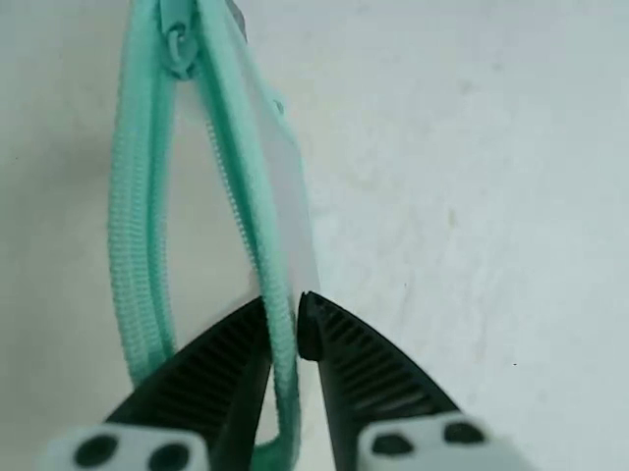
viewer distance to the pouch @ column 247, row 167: 11 centimetres
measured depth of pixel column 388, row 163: 32 centimetres
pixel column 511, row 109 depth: 34 centimetres
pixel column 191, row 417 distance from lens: 9 centimetres
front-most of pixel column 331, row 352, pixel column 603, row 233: Pixel column 331, row 352
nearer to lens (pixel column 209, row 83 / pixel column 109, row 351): Pixel column 209, row 83
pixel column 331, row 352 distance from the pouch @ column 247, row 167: 5 centimetres
